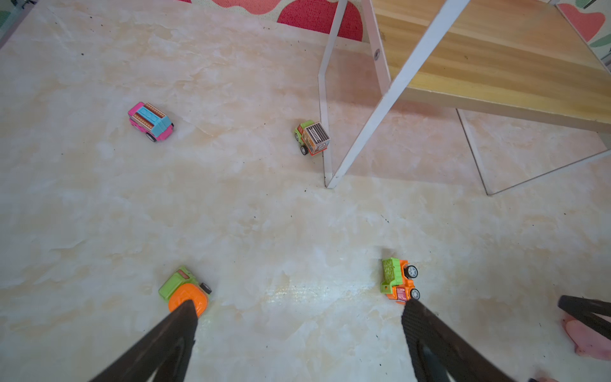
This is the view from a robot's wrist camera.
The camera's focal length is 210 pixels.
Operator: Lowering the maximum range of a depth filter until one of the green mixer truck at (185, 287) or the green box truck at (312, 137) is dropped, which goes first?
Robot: the green box truck
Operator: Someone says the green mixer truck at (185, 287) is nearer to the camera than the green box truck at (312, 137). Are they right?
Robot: yes
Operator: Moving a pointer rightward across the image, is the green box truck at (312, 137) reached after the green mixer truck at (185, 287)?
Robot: yes
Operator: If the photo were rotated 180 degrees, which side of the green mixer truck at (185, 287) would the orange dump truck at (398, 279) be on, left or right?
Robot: left
